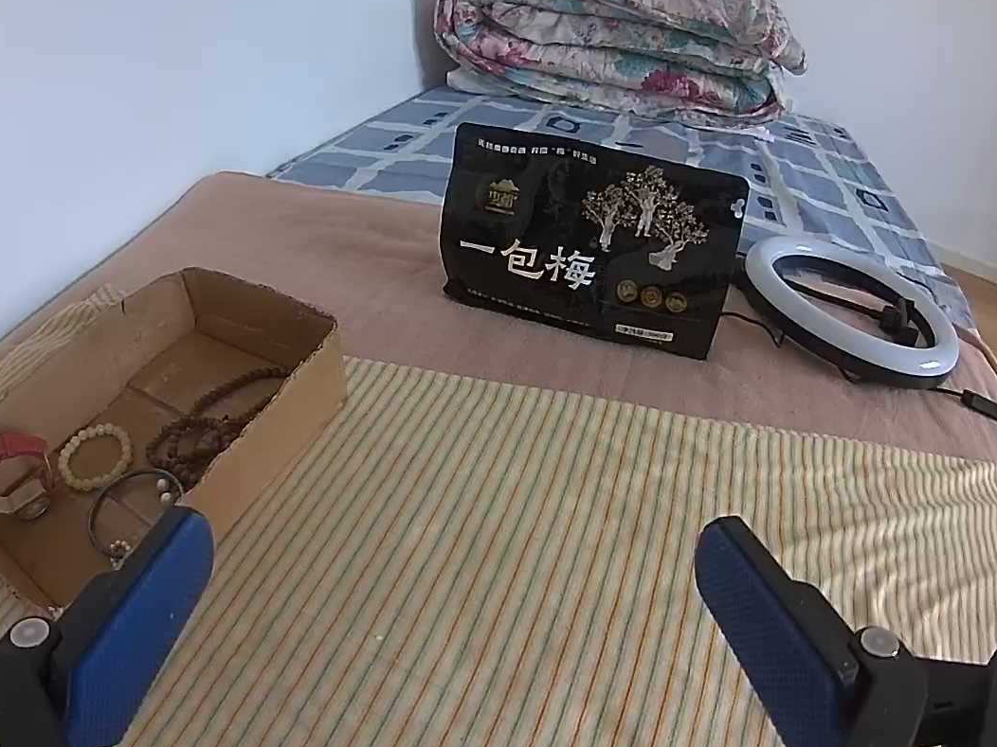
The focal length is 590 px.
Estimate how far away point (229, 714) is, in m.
0.225
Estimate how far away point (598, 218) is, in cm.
43.2
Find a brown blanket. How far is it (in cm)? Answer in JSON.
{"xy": [362, 258], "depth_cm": 56.5}
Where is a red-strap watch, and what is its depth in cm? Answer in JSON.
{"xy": [26, 502], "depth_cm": 29.4}
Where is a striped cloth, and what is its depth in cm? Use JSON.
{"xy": [452, 677], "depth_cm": 24.8}
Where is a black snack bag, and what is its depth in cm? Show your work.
Position in the image: (599, 241)
Edges: (566, 327), (606, 146)
Span in the image = √((606 - 566)² + (327 - 146)²) = 185 px
Actual span ≈ 14.7 cm
Depth = focal length · actual span / span in the image = 590 · 14.7 / 185 = 46.9 cm
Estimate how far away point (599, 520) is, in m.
0.323
